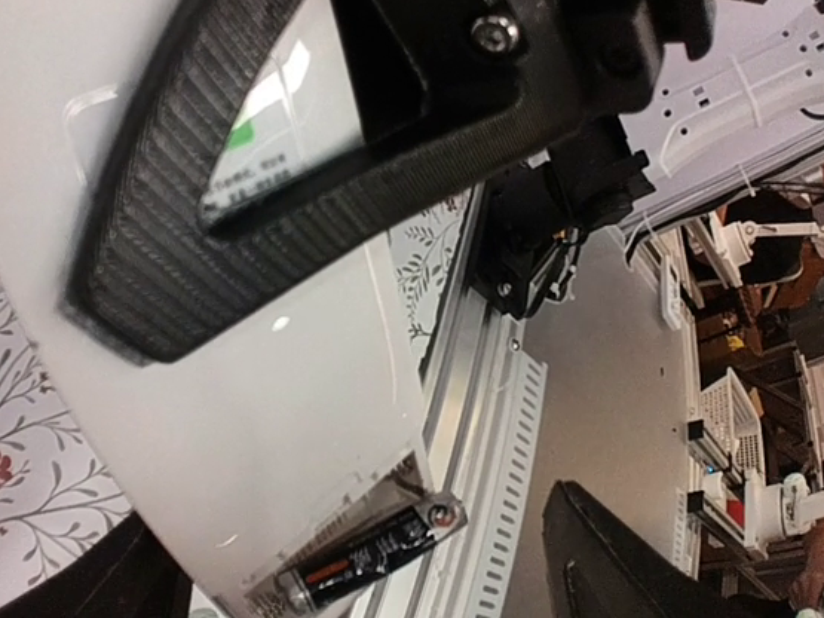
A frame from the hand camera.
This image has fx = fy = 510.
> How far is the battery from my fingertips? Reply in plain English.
0.7 centimetres in a straight line.
